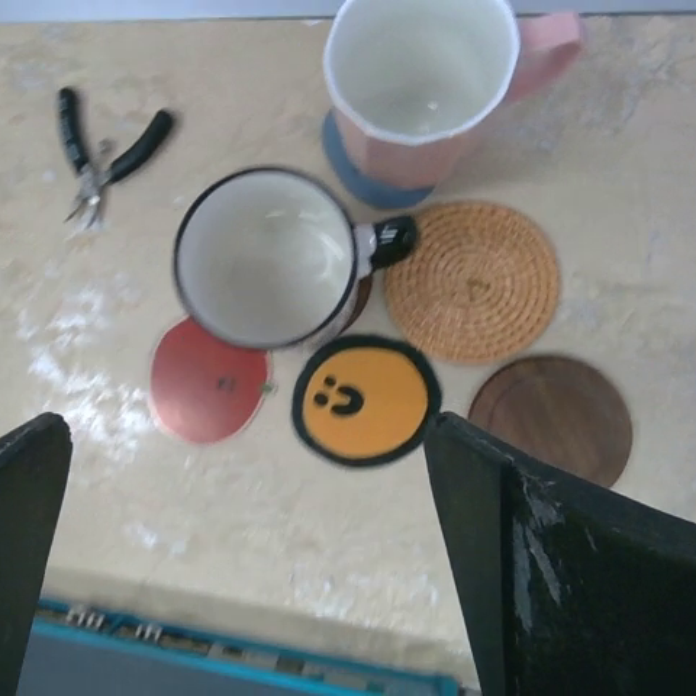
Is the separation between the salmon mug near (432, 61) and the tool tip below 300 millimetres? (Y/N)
Y

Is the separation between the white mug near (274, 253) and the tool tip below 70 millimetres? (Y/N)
N

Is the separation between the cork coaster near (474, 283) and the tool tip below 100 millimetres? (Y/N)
N

